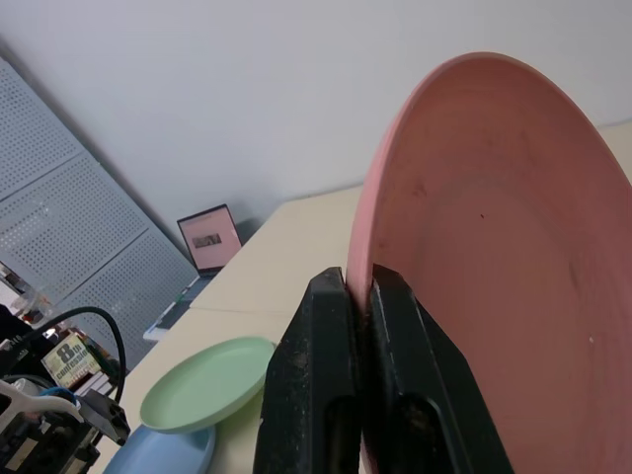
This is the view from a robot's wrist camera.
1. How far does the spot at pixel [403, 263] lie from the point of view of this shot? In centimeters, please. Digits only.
12.0
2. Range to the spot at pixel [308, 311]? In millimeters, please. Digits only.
72
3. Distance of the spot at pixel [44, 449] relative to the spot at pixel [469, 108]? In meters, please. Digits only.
0.314
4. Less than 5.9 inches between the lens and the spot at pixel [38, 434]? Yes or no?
No.
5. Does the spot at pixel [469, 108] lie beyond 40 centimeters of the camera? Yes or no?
No.
